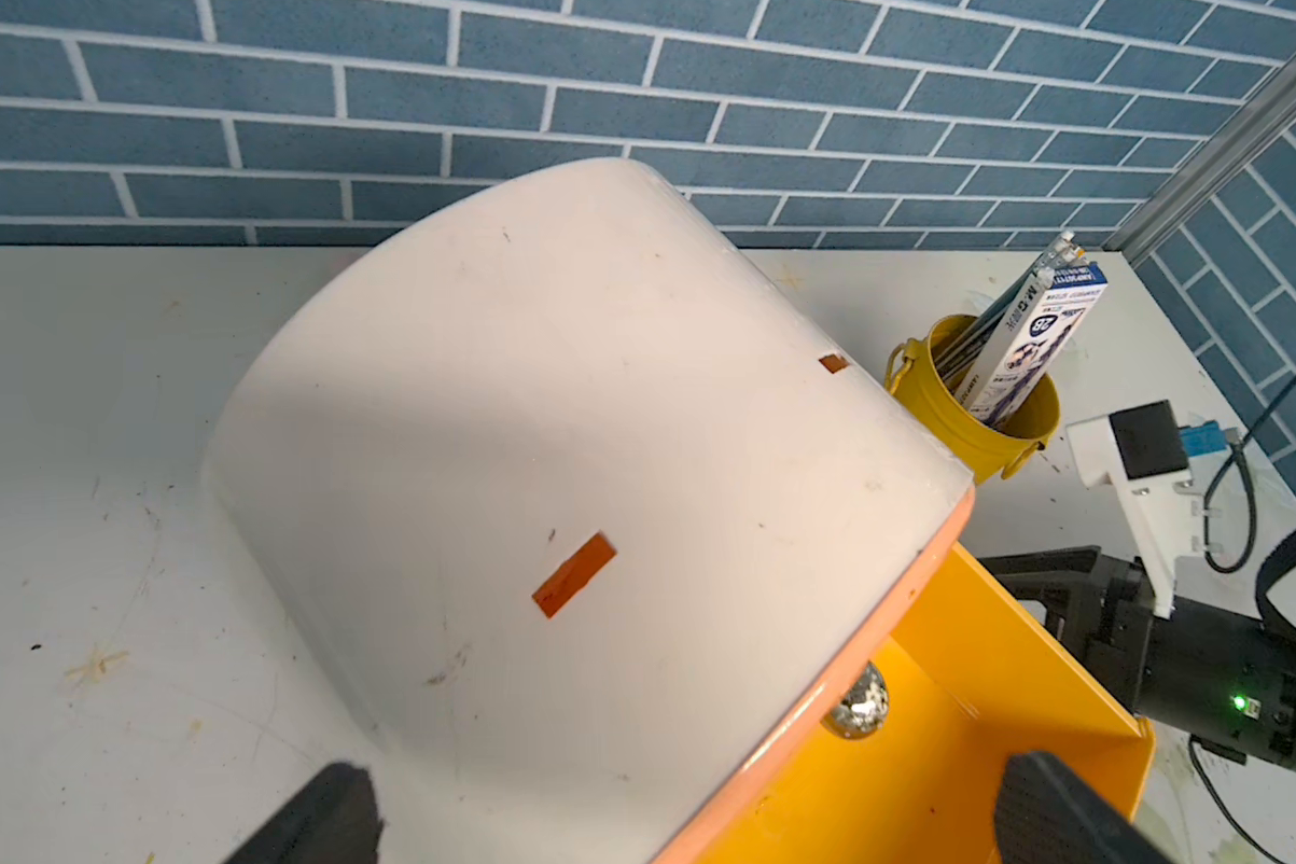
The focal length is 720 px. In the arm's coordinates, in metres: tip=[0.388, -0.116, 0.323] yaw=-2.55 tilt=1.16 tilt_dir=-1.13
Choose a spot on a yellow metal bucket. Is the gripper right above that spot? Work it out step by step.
Yellow metal bucket: pixel (988, 448)
Where the gripper would land: (562, 850)
Error right in the image ≈ 0.269 m
Error up in the image ≈ 0.218 m
Image right, in the arm's axes = (cos(yaw), sin(yaw)) = (cos(-2.55), sin(-2.55)) = (-0.830, -0.558)
Image up, in the arm's axes = (-sin(yaw), cos(yaw)) = (0.558, -0.830)
Move = error right * image right + error up * image up = 0.269 * (-0.830, -0.558) + 0.218 * (0.558, -0.830) = (-0.102, -0.331) m
New position = tip + move = (0.388, -0.116) + (-0.102, -0.331) = (0.286, -0.447) m
Distance to move = sqrt((-0.102)^2 + (-0.331)^2) = 0.346 m
Lined up (within 0.02 m)? 0.346 >= 0.02, so no
